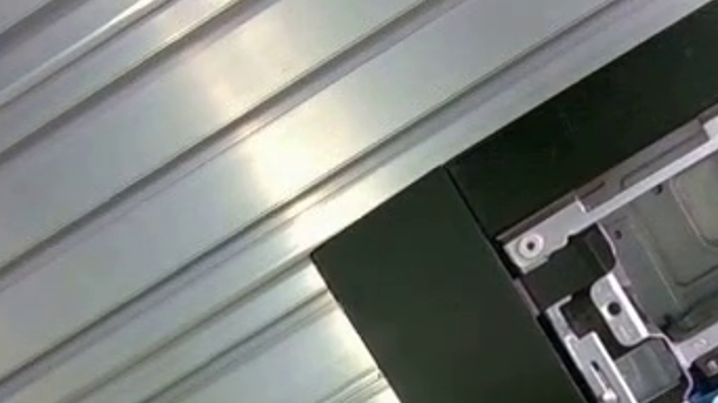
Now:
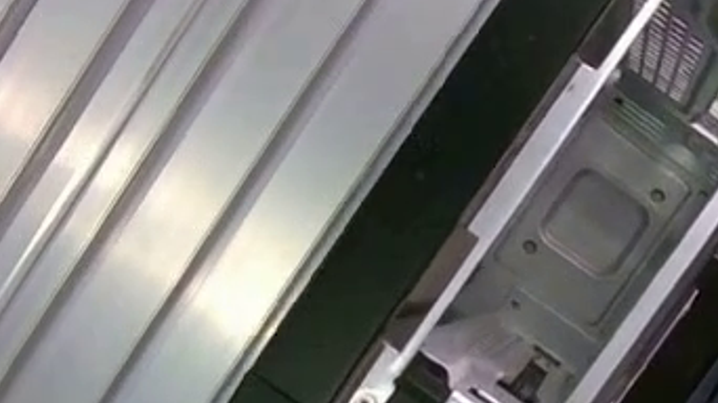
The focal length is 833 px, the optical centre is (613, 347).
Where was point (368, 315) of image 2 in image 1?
[579, 164]
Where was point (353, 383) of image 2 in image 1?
[529, 222]
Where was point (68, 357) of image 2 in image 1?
[173, 99]
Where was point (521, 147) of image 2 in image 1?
out of view
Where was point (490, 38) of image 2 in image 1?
out of view
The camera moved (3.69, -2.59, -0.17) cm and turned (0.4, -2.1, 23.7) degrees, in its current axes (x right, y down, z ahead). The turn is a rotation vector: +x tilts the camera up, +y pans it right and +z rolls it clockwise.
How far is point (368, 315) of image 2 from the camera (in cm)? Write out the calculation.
In image 1: (579, 164)
Lens distortion: small
Without the rotation = (579, 164) rotated by (-0.4, 2.1, -23.7) degrees = (540, 193)
Disparity in x = 540 − 368 = 172 px
Pixels from centre = 540 − 613 = -73 px
Depth = (focal length × move right − pixels from centre × move ahead) / disparity = (833 × 3.69 − (-73) × (-0.17)) / 172 = (3073.77 − 12.41) / 172 = 3061.36 / 172 = 17.8 cm
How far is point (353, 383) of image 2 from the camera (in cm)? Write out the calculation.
In image 1: (529, 222)
Lens distortion: small
Without the rotation = (529, 222) rotated by (-0.4, 2.1, -23.7) degrees = (517, 266)
Disparity in x = 517 − 353 = 164 px
Pixels from centre = 517 − 613 = -96 px
Depth = (focal length × move right − pixels from centre × move ahead) / disparity = (833 × 3.69 − (-96) × (-0.17)) / 164 = (3073.77 − 16.32) / 164 = 3057.45 / 164 = 18.6 cm
